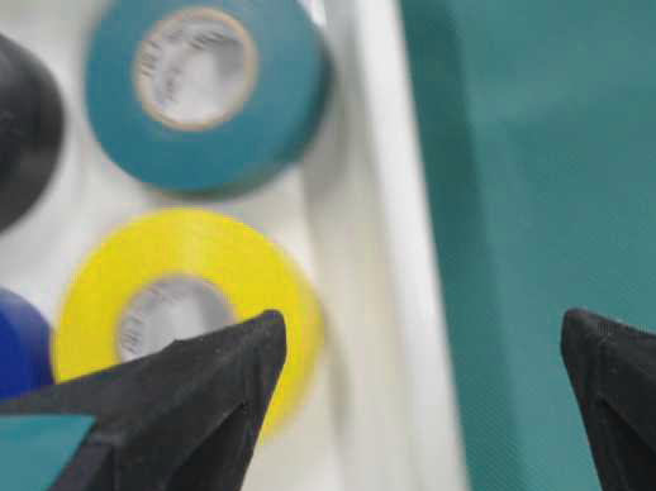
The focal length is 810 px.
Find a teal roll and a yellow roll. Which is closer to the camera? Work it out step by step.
Teal roll: pixel (207, 91), depth ≈ 24.6 cm
Yellow roll: pixel (181, 247), depth ≈ 22.3 cm
Depths: 22.3 < 24.6
Closer to the camera: yellow roll
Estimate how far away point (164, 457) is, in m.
0.107
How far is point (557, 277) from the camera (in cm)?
22.5
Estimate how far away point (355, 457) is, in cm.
23.0
